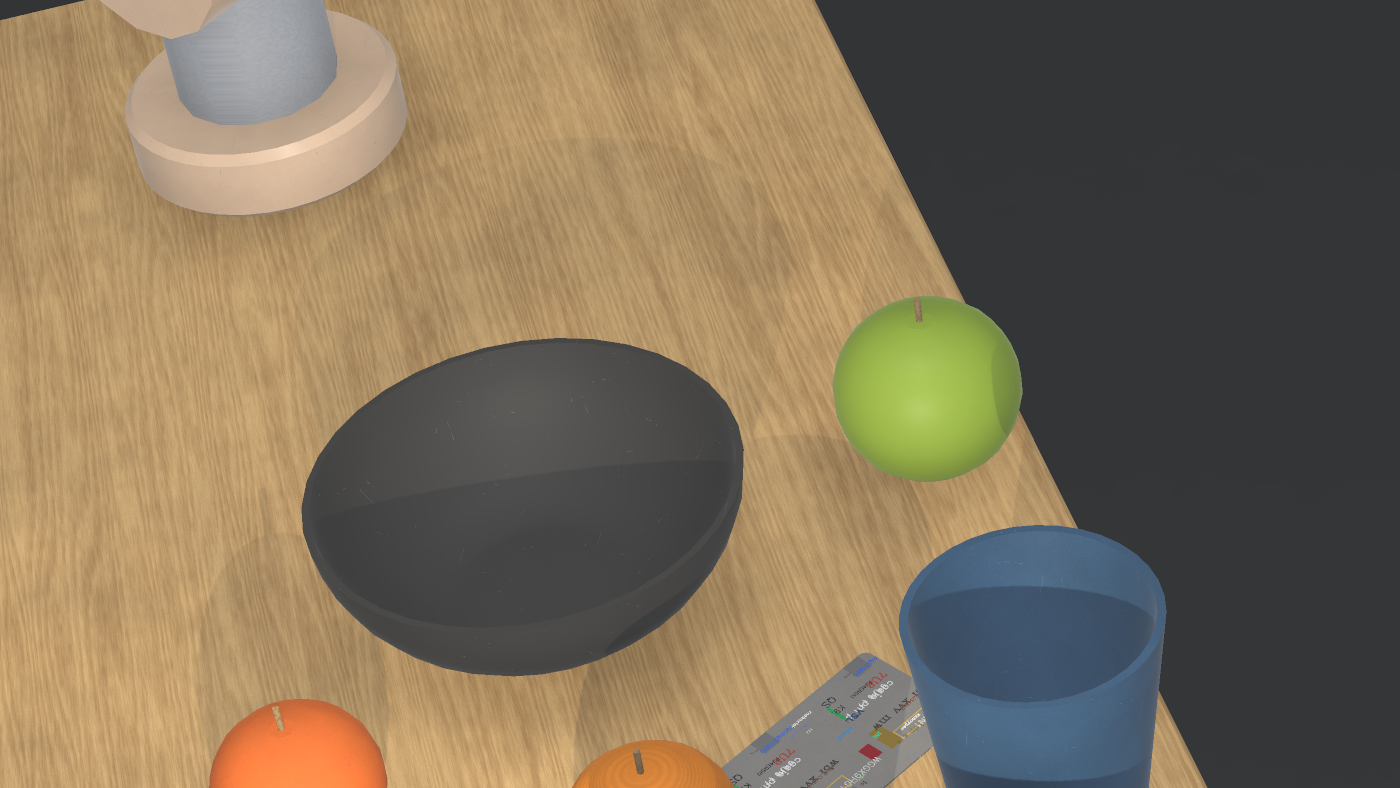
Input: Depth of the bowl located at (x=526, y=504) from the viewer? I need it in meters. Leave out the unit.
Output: 1.37
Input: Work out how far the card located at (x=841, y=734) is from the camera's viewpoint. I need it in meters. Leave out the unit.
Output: 1.25
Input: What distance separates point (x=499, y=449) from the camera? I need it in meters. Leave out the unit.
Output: 1.37
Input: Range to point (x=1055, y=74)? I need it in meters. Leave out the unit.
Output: 3.14
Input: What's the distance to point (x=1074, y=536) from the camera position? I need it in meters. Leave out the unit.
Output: 1.15
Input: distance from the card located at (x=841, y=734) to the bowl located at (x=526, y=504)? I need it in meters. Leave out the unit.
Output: 0.19
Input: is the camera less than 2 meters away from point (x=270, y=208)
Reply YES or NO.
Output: YES
